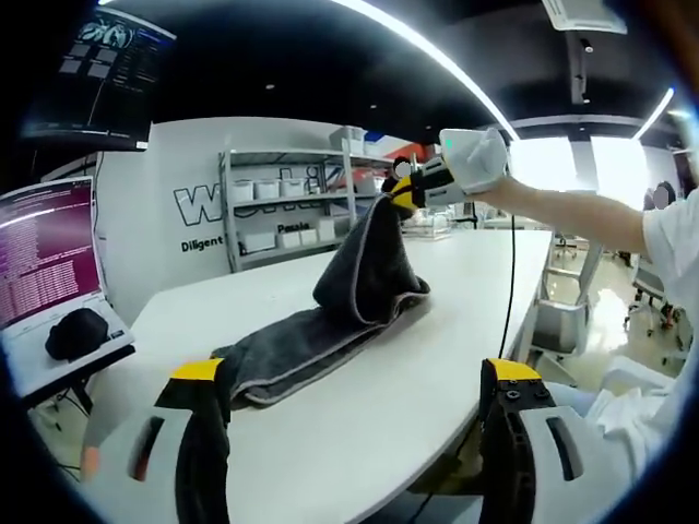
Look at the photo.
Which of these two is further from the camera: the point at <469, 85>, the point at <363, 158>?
the point at <363, 158>

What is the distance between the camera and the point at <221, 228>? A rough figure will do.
2.5 metres

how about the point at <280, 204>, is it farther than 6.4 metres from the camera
no

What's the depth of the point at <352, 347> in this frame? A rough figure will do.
0.3 metres

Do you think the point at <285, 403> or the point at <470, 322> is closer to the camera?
the point at <285, 403>

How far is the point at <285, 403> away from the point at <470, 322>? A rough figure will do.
0.3 metres

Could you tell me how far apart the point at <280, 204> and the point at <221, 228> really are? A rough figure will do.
0.9 metres

